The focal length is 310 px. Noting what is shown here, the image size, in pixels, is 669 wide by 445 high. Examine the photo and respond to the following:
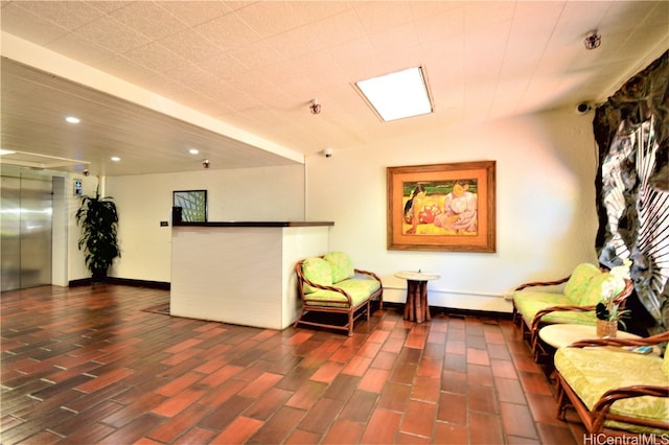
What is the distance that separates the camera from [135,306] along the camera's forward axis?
5082 millimetres

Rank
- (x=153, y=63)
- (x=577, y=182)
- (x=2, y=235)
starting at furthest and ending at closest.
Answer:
(x=2, y=235) → (x=577, y=182) → (x=153, y=63)

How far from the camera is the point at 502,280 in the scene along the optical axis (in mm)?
4406

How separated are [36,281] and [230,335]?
19.0ft

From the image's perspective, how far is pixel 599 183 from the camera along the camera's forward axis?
373cm

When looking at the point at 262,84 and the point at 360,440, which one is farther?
the point at 262,84

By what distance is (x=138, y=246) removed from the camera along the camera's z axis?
6961 millimetres

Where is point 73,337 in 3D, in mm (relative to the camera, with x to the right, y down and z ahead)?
(-3051, 1351, 3641)

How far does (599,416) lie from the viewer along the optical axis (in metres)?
1.57

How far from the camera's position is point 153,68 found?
8.13ft

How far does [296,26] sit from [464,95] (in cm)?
219

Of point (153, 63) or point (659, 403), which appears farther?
point (153, 63)

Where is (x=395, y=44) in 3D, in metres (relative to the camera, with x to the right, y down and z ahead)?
(0.46, -1.33, 2.32)

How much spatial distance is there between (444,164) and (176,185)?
213 inches

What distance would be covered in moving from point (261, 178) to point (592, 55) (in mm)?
4926

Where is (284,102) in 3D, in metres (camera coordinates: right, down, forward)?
(-0.52, -1.26, 3.29)

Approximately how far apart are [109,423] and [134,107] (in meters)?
2.56

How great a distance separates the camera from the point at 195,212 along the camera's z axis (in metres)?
6.49

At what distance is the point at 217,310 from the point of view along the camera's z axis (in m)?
4.25

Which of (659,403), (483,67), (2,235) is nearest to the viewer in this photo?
(659,403)

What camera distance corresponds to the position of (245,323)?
161 inches

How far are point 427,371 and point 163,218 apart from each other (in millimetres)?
6155

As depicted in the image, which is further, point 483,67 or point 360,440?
point 483,67
